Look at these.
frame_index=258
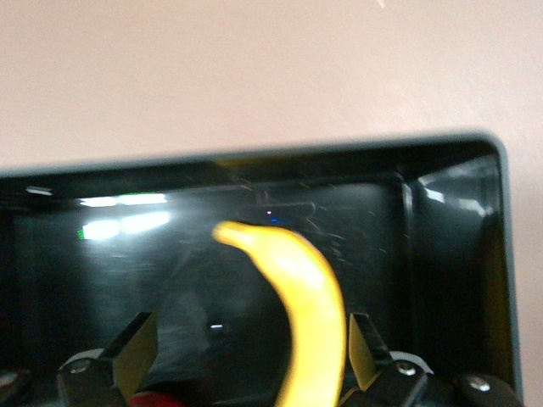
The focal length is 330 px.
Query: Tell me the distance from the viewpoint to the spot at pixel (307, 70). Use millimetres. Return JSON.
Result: {"estimate_mm": 244}
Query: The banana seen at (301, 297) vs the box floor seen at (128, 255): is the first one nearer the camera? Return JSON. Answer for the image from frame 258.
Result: {"estimate": true}
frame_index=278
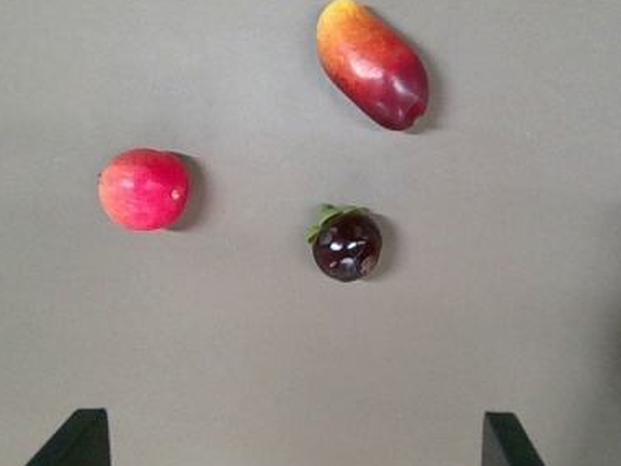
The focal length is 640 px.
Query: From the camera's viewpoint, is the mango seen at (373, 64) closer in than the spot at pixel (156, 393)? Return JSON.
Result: {"estimate": true}
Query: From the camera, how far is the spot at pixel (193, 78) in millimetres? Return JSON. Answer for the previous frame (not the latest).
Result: {"estimate_mm": 246}
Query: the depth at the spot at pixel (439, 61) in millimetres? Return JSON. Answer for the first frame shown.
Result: {"estimate_mm": 242}
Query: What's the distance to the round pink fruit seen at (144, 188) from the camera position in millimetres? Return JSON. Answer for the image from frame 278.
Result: {"estimate_mm": 563}
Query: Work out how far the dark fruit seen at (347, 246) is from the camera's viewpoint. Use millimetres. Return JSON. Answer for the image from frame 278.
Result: {"estimate_mm": 525}
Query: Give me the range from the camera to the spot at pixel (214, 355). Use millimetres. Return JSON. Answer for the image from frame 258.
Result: {"estimate_mm": 247}
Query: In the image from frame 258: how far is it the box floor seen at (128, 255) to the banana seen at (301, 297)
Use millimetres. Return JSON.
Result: {"estimate_mm": 137}
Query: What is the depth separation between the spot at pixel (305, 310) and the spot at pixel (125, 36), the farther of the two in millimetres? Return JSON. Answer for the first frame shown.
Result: {"estimate_mm": 49}
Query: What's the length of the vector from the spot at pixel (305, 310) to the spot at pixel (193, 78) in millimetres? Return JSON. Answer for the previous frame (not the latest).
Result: {"estimate_mm": 184}
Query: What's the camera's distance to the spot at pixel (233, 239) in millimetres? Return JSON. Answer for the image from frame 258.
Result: {"estimate_mm": 222}
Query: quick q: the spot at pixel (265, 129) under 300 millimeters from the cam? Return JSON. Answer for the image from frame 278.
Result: {"estimate": false}
